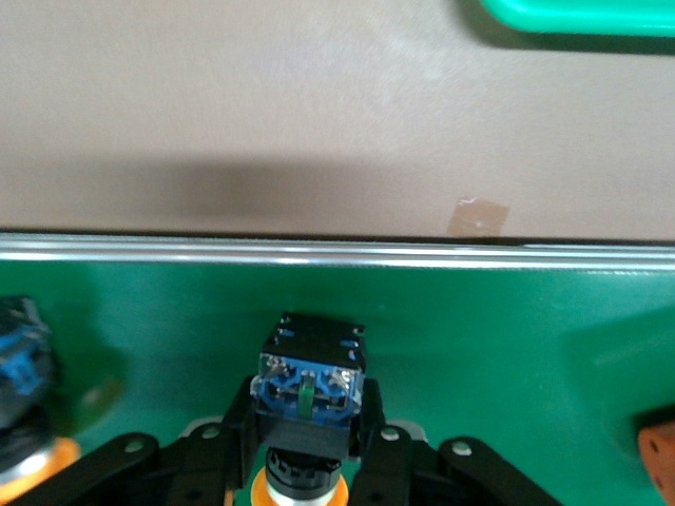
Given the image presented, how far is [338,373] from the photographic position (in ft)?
0.435

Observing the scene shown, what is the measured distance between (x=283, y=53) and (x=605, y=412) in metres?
0.221

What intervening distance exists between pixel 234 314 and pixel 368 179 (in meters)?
0.101

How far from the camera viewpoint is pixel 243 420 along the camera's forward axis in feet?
0.419

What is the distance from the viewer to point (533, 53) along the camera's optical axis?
19.7 centimetres

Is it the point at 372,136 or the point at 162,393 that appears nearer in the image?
the point at 162,393

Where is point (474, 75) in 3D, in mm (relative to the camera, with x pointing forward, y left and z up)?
(199, -66, 88)

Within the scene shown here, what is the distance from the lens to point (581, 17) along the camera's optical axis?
170 mm

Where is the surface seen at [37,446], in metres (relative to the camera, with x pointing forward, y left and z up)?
(0.162, 0.121, -0.077)

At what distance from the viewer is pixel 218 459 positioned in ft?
0.344

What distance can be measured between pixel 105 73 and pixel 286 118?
0.089 metres

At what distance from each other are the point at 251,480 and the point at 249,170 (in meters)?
0.150

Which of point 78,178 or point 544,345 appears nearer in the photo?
point 544,345

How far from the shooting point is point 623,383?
0.568 ft

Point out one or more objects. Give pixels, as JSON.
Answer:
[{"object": "yellow-orange cap", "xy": [259, 492]}]

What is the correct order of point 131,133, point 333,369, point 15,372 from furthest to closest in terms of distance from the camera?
point 131,133 → point 15,372 → point 333,369

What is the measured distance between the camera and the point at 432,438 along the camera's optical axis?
0.595ft

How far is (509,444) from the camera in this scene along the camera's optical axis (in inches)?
7.19
